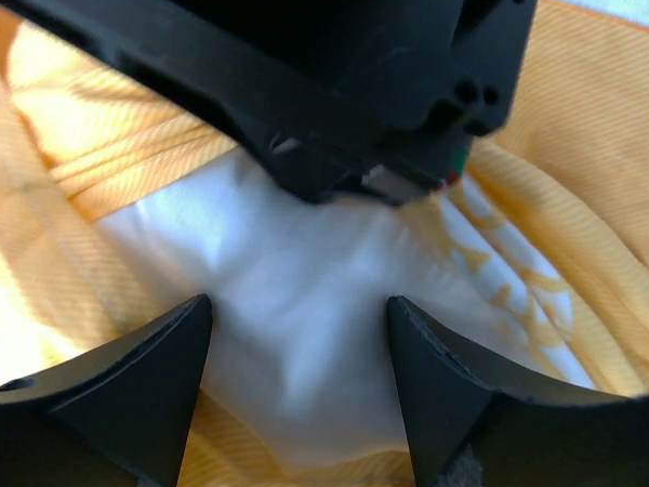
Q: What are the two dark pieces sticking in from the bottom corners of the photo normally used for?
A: Gripping objects
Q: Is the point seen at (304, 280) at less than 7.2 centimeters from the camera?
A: No.
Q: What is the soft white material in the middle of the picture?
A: A piece of fabric
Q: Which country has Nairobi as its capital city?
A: Nairobi is the capital city of Kenya.
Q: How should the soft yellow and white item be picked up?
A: Pinch a loose fold gently and lift it slowly so it doesn't snag or tear.
